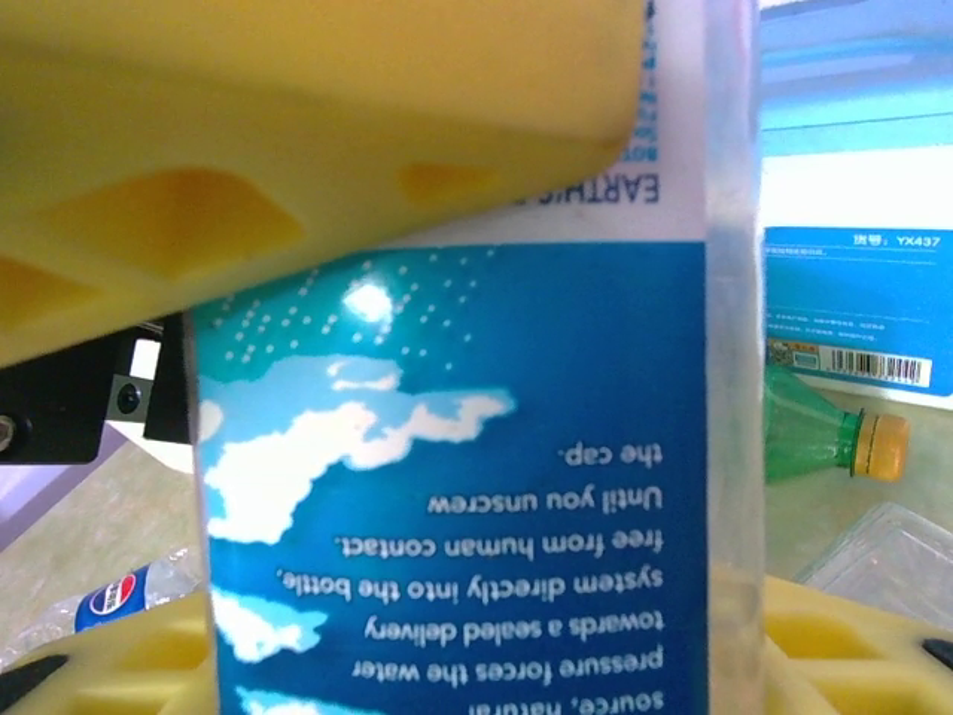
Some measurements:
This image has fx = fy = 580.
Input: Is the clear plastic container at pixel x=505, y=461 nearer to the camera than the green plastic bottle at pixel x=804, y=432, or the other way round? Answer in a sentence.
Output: The clear plastic container is closest.
